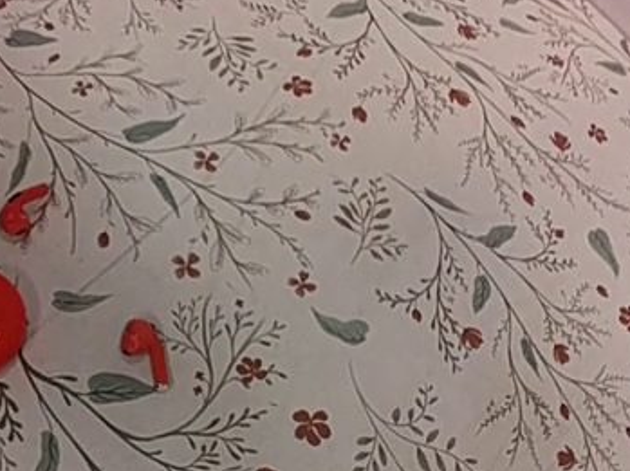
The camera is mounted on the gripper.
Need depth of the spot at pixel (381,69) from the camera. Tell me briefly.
I'd say 38.0 centimeters.

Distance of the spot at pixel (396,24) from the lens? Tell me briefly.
I'd say 40.9 centimeters.

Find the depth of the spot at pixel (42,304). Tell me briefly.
It's 25.6 centimeters away.

